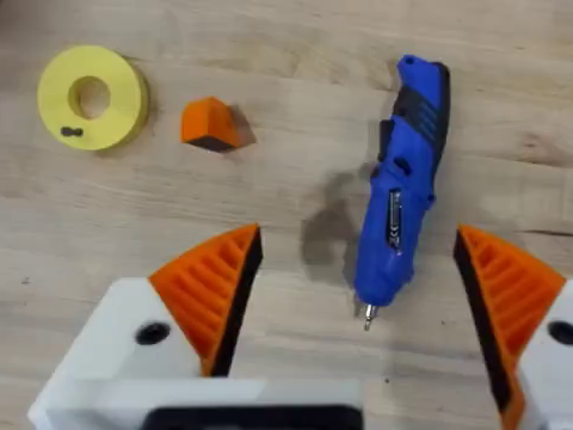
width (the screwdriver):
0.05 m
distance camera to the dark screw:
0.36 m
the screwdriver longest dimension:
0.20 m
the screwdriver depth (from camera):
0.35 m
